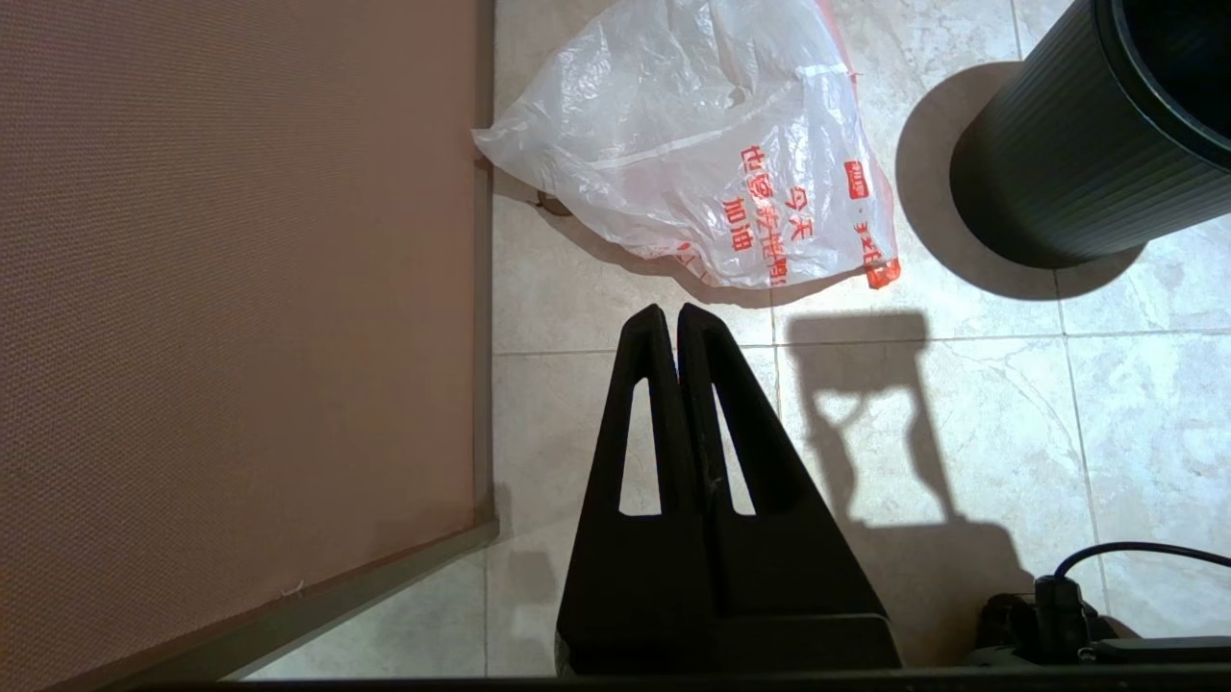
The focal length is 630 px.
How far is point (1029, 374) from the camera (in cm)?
65.3
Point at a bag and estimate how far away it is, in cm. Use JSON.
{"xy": [681, 126], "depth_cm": 65.0}
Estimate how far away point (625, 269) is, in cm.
69.1
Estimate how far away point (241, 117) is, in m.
0.308
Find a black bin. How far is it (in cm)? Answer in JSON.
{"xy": [1092, 152], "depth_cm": 47.5}
